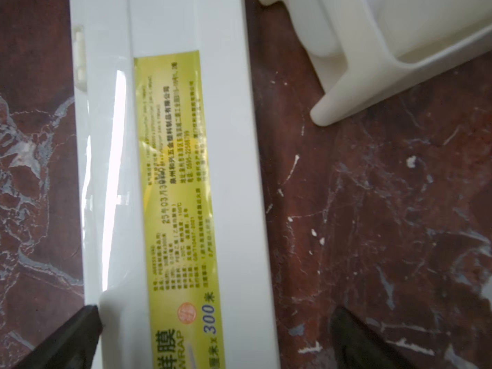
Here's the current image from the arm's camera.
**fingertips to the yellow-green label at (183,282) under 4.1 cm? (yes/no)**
yes

